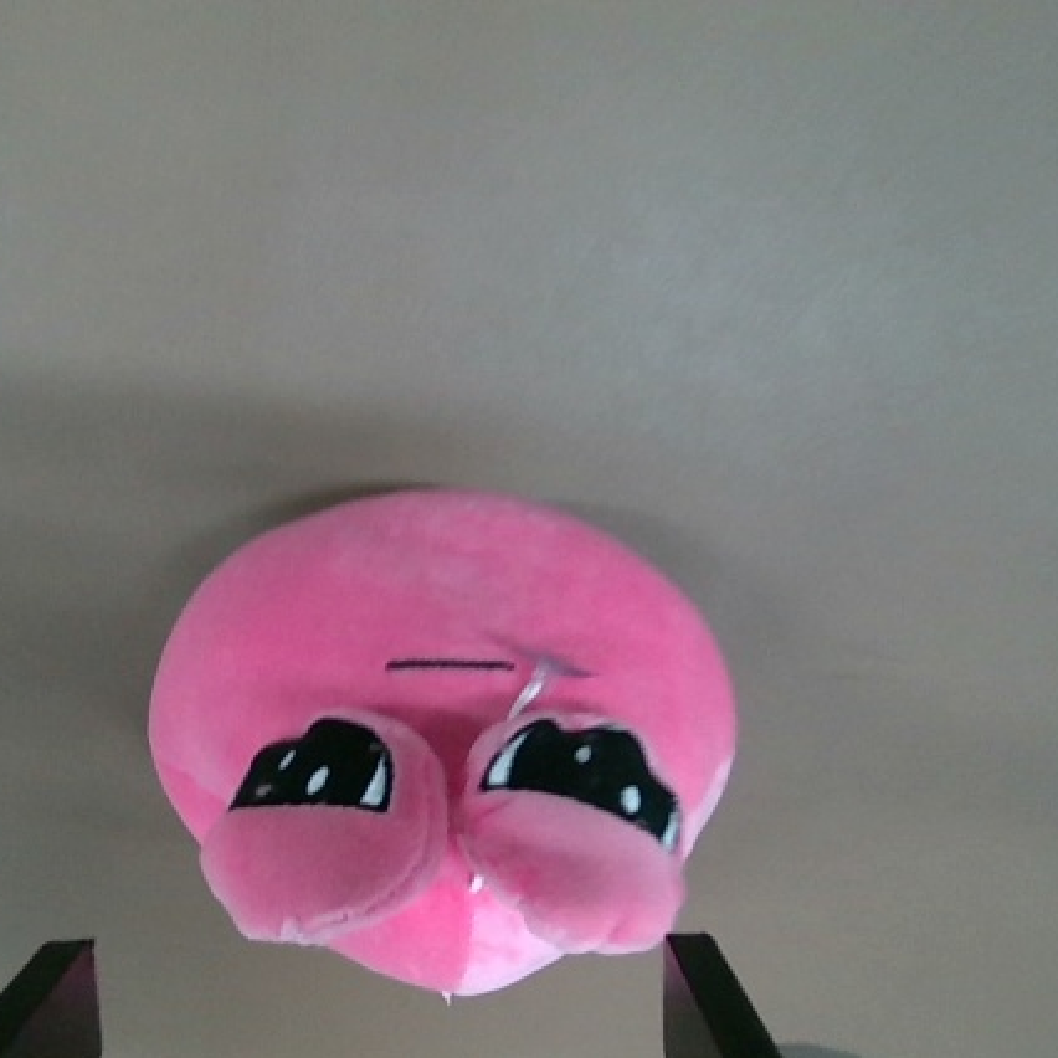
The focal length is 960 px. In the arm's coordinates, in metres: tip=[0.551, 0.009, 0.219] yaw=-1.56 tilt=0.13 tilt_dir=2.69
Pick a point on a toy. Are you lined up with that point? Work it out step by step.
Toy: pixel (443, 726)
Spot straight below the gripper: (403, 841)
Offset right in the image ≈ 0.007 m
Offset up in the image ≈ 0.010 m
Image right, in the arm's axes = (cos(yaw), sin(yaw)) = (cos(-1.56), sin(-1.56)) = (0.011, -1.000)
Image up, in the arm's axes = (-sin(yaw), cos(yaw)) = (1.000, 0.011)
Move = offset right × image right + offset up × image up = 0.007 × (0.011, -1.000) + 0.010 × (1.000, 0.011) = (0.010, -0.007) m
Target = tip + move = (0.551, 0.009) + (0.010, -0.007) = (0.561, 0.002) m
Distance to move = √(0.010² + (-0.007)²) = 0.012 m
Lined up (within 0.02 m)? 0.012 < 0.02, so yes
